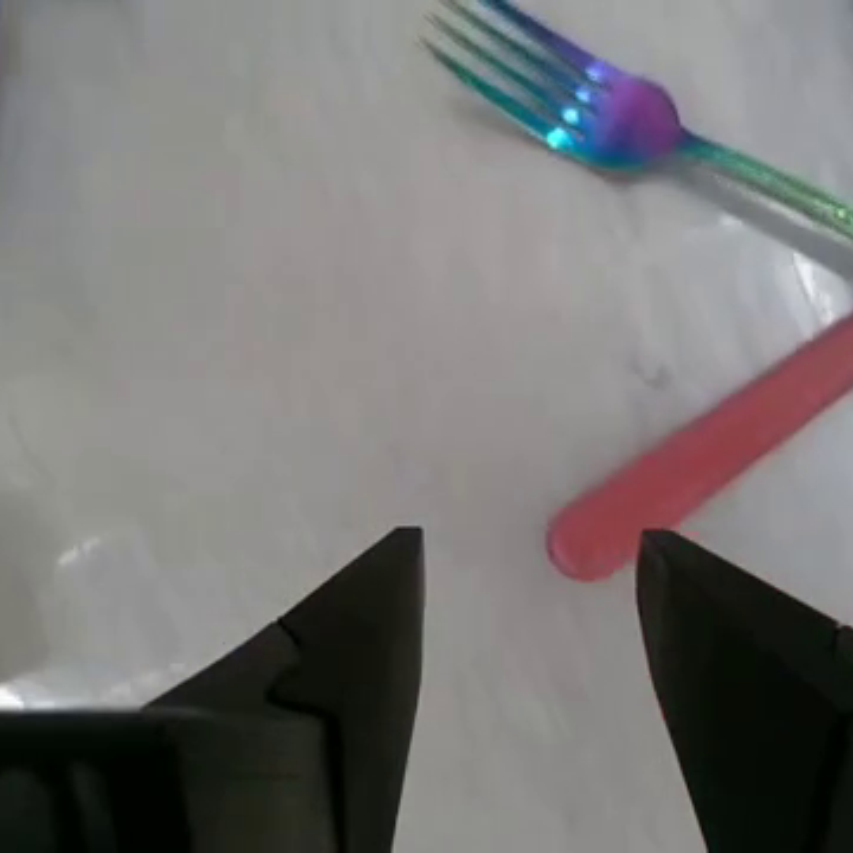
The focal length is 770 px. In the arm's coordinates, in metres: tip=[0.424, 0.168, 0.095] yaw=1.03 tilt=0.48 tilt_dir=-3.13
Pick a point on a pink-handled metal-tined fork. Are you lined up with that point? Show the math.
Pink-handled metal-tined fork: at (809, 415)
Going straight down, the gripper lands at: (594, 522)
Gap right in the picture: about 0.050 m
Gap up in the picture: about 0.025 m
Picture right, in the arm's axes = (cos(yaw), sin(yaw)) = (cos(1.03), sin(1.03)) = (0.515, 0.857)
Picture up, in the arm's axes = (-sin(yaw), cos(yaw)) = (-0.857, 0.515)
Move = gap right * picture right + gap up * picture up = 0.050 * (0.515, 0.857) + 0.025 * (-0.857, 0.515) = (0.004, 0.056) m
Goal = tip + move = (0.424, 0.168) + (0.004, 0.056) = (0.428, 0.224) m
Distance to move = sqrt(0.004^2 + 0.056^2) = 0.056 m
Lined up (within 0.02 m)? 0.056 >= 0.02, so no
